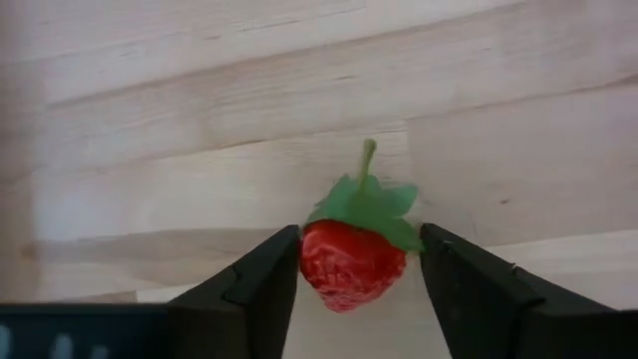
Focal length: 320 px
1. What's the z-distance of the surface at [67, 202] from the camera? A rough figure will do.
Approximately 5 in.
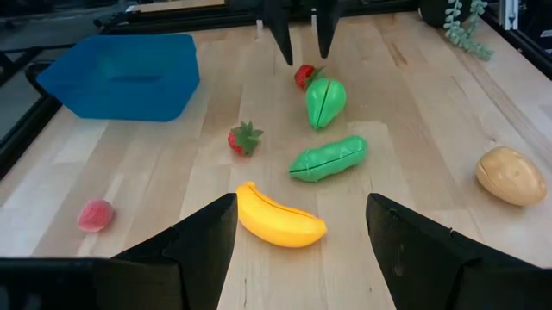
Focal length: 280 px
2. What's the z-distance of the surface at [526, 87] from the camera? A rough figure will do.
Approximately 14 in.
